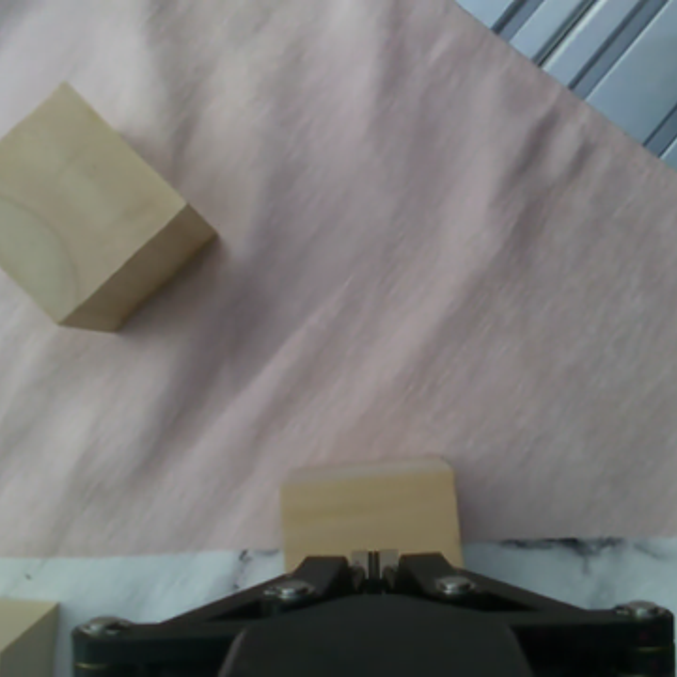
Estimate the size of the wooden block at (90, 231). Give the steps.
Actual size ≈ 7.5 cm
Edge pixels: (0, 141), (151, 293)
Size in the image = √((151 - 0)² + (293 - 141)²) = 214 px
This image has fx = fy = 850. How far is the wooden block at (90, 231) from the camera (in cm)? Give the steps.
Depth = focal length · actual size / size in the image = 850 · 7.5 / 214 = 29.8 cm
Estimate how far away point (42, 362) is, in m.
0.342
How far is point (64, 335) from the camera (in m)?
0.343
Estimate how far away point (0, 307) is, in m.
0.342
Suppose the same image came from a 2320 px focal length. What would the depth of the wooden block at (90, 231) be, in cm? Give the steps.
Depth = focal length · actual size / size in the image = 2320 · 7.5 / 214 = 81.3 cm
